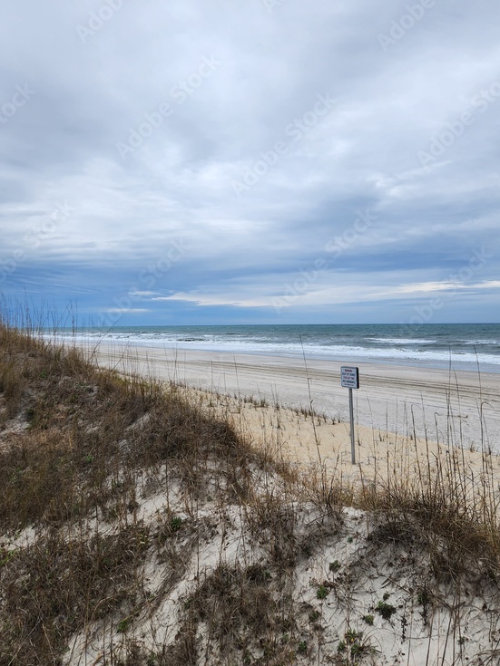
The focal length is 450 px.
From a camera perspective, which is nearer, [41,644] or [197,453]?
[41,644]

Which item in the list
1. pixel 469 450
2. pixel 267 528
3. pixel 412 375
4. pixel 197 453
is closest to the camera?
pixel 267 528

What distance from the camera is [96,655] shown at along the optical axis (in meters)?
3.78

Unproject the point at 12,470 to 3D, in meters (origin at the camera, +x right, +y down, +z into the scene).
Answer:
(-3.23, 1.87, 6.31)

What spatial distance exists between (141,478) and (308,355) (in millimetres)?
27062

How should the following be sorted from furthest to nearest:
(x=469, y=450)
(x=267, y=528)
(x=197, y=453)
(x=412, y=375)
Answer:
(x=412, y=375)
(x=469, y=450)
(x=197, y=453)
(x=267, y=528)

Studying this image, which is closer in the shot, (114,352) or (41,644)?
(41,644)

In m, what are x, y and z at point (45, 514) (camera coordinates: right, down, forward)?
(-2.33, 2.06, 5.34)

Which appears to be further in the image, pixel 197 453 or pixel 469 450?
pixel 469 450

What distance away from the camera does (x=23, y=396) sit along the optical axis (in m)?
8.44

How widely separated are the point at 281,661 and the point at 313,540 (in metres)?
0.94

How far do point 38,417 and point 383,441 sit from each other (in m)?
6.49

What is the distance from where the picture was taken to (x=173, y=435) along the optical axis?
6.18 metres

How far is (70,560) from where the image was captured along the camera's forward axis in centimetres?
453

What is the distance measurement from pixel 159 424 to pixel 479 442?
6725 mm

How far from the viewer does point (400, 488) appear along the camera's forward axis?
423cm

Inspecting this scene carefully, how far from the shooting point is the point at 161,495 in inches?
208

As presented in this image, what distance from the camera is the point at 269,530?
13.8 feet

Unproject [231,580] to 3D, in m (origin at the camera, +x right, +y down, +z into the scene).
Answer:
(-0.15, 2.05, 3.92)

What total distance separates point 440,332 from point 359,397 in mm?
57565

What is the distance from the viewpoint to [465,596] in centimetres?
338

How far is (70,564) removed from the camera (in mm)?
4493

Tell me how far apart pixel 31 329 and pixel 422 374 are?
1626cm
